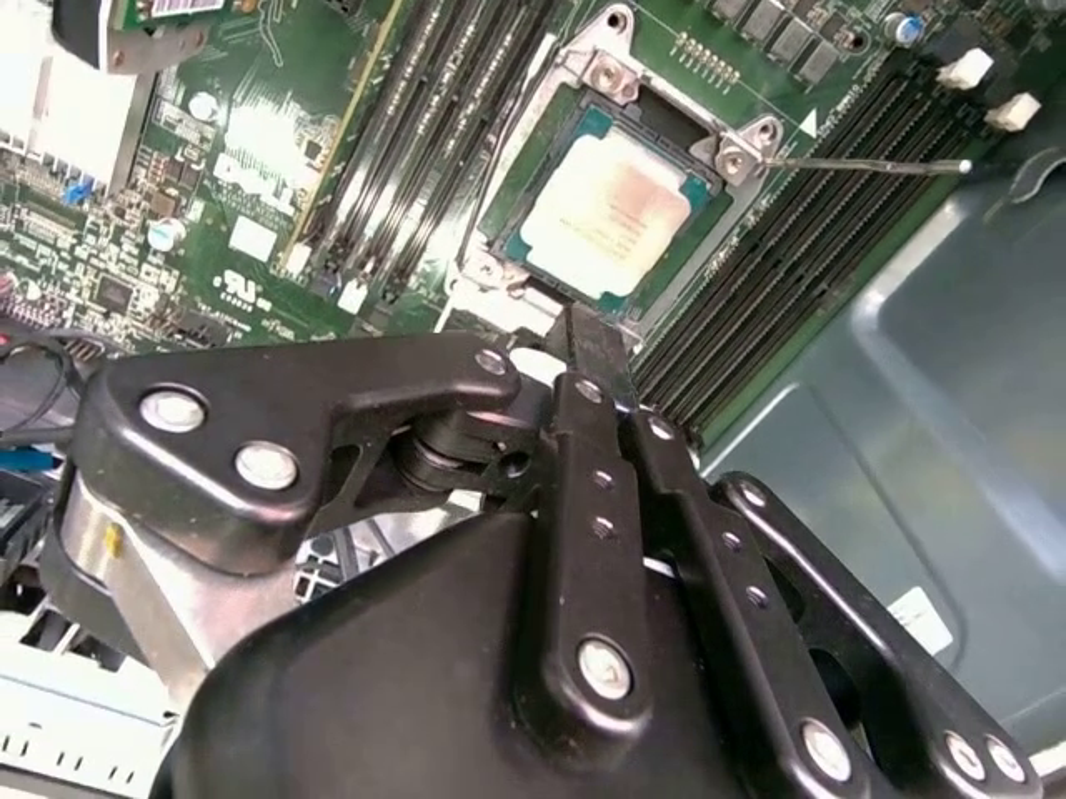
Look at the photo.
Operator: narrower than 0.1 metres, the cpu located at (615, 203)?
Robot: yes
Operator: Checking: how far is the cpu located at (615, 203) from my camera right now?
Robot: 203 millimetres
